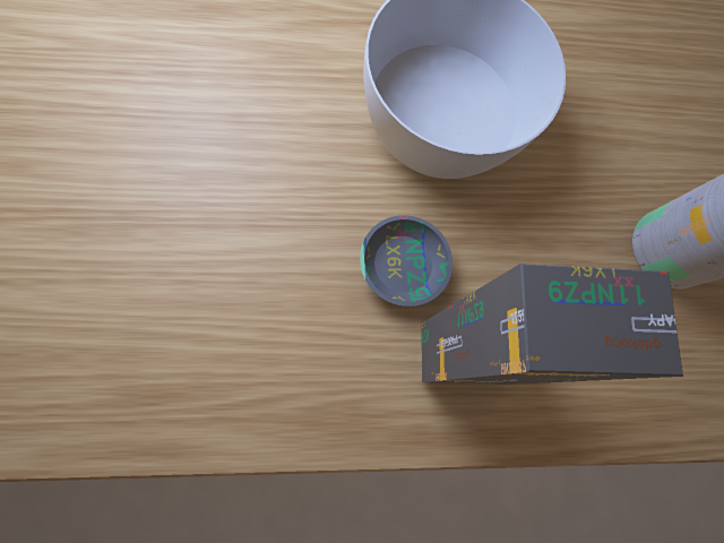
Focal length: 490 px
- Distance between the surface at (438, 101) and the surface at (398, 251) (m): 0.150 metres
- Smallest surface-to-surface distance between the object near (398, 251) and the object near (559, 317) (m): 0.013 metres
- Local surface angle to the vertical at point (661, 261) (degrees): 0 degrees
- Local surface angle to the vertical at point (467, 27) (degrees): 13 degrees
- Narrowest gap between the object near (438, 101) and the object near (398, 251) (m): 0.041 metres
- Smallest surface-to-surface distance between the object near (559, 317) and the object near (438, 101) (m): 0.117 metres
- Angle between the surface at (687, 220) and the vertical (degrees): 0 degrees
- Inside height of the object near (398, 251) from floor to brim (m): 0.013 metres
